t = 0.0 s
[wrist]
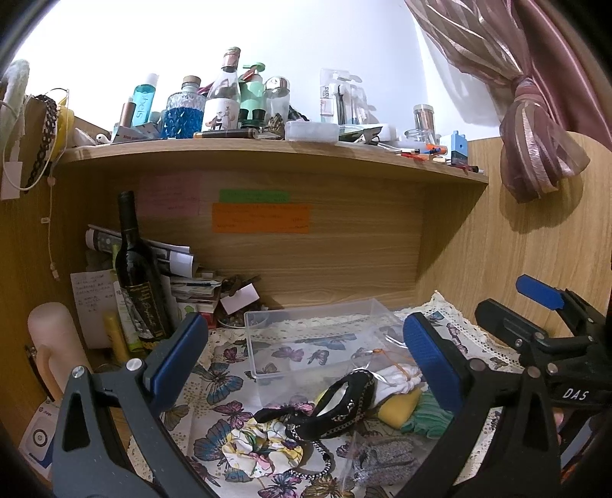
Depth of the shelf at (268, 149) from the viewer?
Around 10.1 inches.
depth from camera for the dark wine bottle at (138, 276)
Around 10.6 inches.
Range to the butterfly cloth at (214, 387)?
Around 11.3 inches.
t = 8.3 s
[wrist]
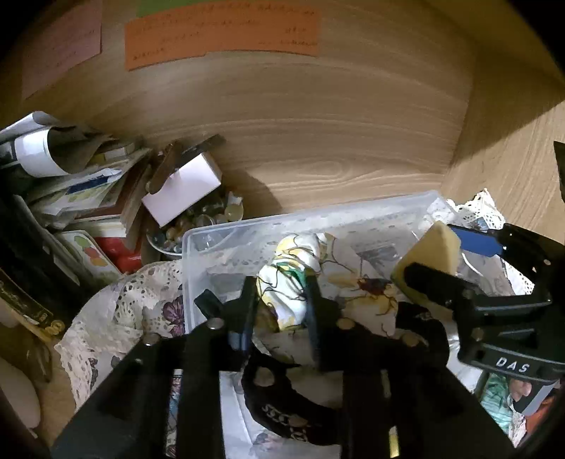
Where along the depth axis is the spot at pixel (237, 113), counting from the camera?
Around 8.1 inches.
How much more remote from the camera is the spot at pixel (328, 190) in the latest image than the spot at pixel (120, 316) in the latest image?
Around 7.3 inches.
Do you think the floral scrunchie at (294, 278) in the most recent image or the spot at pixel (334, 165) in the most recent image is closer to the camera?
The floral scrunchie at (294, 278) in the most recent image.
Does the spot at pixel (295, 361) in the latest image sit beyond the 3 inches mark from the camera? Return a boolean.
True
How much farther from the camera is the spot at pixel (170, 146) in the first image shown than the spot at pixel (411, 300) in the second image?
4.4 inches.
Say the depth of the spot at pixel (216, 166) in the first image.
Around 15.0 inches.
